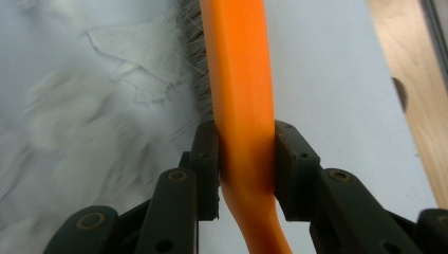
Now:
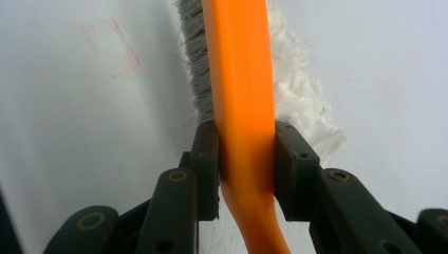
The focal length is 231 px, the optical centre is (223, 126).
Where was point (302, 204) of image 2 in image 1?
on the gripper
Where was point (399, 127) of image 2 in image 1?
hidden
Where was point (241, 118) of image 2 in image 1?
moved
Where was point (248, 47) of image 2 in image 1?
moved
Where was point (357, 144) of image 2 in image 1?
hidden
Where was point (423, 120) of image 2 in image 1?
hidden
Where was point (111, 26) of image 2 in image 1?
out of view
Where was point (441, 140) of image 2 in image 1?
hidden
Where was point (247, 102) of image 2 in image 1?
moved
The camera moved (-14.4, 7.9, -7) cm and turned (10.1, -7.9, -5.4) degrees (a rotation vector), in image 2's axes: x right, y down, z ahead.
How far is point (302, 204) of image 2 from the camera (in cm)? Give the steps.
Match in image 1: it moves with the camera, so can't triangulate
Estimated depth ≈ 7.8 cm
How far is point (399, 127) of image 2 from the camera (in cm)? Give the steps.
Match in image 1: hidden, so can't triangulate
Estimated depth ≈ 21.8 cm
